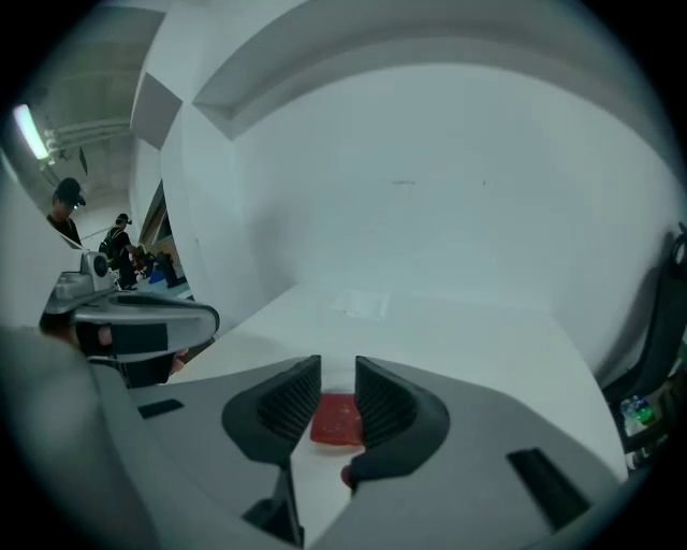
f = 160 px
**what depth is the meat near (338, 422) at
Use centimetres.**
The meat near (338, 422) sits about 15.7 cm away.

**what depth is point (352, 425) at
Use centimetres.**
Point (352, 425) sits about 15.4 cm away.

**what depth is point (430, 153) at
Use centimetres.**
Point (430, 153) sits about 25.9 cm away.

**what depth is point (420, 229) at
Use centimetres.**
Point (420, 229) sits about 33.2 cm away.

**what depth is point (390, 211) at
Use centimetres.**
Point (390, 211) sits about 34.3 cm away.

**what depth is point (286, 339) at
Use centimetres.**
Point (286, 339) sits about 31.3 cm away.

